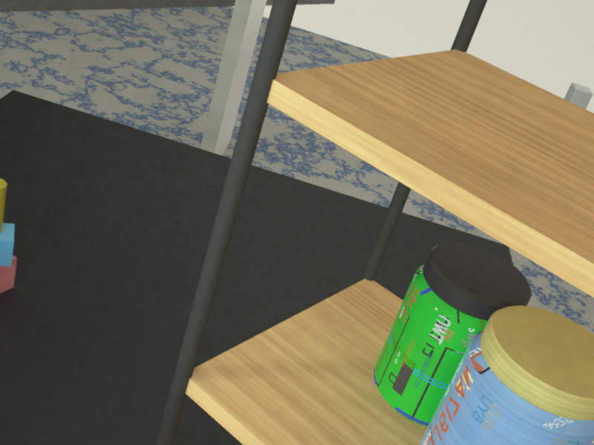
How far does the camera sit from the jar at 442,323?
Answer:
0.470 m.
How far does the camera sit from the point at 545,395?
Answer:
0.381 m.
How far does the camera sit from the point at 533,364?
Answer:
0.392 m.
How far does the camera sit from the point at 0,265?
Answer:
0.814 m.
How far does the camera sit from the point at 468,40?
Answer:
0.546 m.
How far does the camera sit from the point at 303,339?
Answer:
0.555 m.
Is the distance from the camera to the point at 0,280 smaller than the distance from the camera to the point at 284,258? True or false?
Answer:
True.
Between the point at 545,395 and the jar at 442,323, what's the distance?
Answer:
0.098 m.
